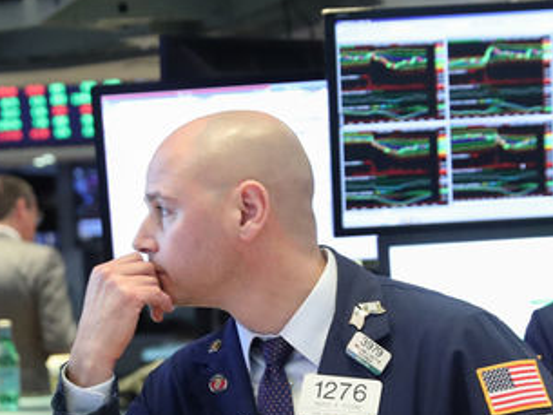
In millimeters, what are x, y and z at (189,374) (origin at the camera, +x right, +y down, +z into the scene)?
(-119, 229, 1963)

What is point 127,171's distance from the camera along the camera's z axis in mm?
2961

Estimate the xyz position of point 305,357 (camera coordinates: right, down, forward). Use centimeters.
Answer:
(4, 20, 187)

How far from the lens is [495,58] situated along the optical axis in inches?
112

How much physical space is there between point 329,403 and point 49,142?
6039 mm

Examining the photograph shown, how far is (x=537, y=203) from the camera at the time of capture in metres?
2.85

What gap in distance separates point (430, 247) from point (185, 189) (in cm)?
105

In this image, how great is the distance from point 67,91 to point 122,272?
5949 mm

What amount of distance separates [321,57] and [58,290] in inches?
83.0

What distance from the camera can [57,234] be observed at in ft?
36.3

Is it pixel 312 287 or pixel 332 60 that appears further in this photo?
pixel 332 60

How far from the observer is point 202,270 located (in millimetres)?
1851

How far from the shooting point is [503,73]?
2.86 metres

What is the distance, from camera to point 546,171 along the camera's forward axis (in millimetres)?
2857

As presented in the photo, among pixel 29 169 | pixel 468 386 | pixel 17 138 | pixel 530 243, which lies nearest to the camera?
pixel 468 386

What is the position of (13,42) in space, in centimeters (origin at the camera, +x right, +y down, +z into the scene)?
(-144, -90, 786)

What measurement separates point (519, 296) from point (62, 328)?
304 centimetres

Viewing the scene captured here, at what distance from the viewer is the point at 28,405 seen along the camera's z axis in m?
4.84

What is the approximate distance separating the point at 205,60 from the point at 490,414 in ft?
6.02

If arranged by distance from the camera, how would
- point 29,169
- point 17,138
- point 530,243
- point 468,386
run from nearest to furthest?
point 468,386
point 530,243
point 17,138
point 29,169

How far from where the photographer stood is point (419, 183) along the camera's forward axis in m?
2.85

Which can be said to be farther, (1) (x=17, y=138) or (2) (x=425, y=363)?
(1) (x=17, y=138)

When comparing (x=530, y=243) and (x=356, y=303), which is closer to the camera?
(x=356, y=303)
